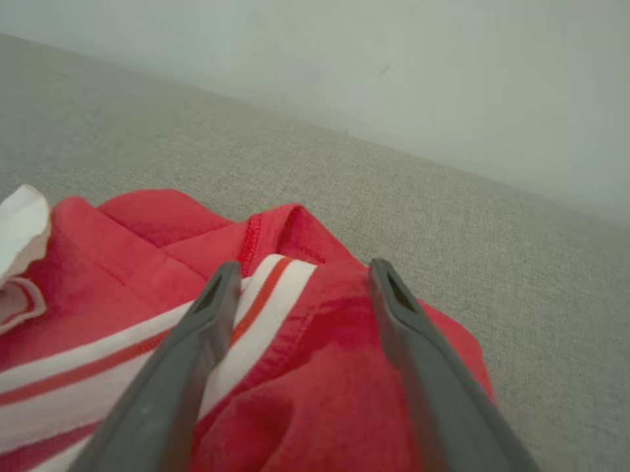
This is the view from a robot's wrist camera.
Q: camera to the spot at pixel [144, 122] distance pls
(Unit: cm) Return JSON.
A: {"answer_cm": 22.9}
Q: what is distance of the spot at pixel [355, 117] to the camera
(Unit: cm) Return JSON.
A: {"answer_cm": 39.6}
Q: Straight-line distance, the spot at pixel [144, 122] to the spot at pixel [92, 67]? (Unit: cm) Return JSON.
A: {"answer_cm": 11.5}
